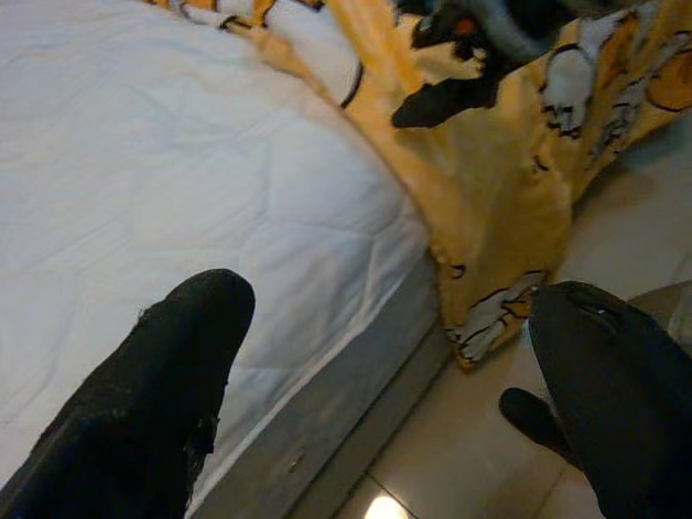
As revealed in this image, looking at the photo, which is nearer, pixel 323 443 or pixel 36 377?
pixel 36 377

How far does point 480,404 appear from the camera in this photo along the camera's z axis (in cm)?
82.5

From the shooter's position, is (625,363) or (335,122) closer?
(625,363)

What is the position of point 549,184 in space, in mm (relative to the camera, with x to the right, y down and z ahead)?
(239, -88, 529)

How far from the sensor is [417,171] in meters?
0.384

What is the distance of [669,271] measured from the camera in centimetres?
86.5

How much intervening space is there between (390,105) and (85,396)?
0.351m

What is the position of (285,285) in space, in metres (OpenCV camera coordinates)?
(-0.046, 0.021, 0.347)

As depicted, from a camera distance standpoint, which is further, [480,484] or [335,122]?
[480,484]

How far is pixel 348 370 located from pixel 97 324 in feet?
0.701

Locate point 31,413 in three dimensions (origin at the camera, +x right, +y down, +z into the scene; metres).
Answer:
(-0.207, 0.101, 0.297)

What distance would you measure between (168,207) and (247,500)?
10.07 inches

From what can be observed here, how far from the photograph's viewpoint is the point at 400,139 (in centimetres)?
37.6

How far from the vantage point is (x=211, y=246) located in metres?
0.346

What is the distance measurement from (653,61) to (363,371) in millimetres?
658

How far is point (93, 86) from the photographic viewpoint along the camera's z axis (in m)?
0.461

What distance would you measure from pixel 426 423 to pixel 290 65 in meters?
0.662

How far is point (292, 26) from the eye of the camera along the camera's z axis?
1.258 feet

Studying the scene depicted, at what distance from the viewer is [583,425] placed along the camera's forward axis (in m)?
0.078

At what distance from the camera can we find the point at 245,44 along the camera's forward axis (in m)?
0.448

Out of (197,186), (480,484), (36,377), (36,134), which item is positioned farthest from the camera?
(480,484)

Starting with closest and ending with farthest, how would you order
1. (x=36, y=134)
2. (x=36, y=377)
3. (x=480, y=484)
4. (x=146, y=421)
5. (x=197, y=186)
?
(x=146, y=421)
(x=36, y=377)
(x=197, y=186)
(x=36, y=134)
(x=480, y=484)

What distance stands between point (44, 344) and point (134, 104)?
24.0cm
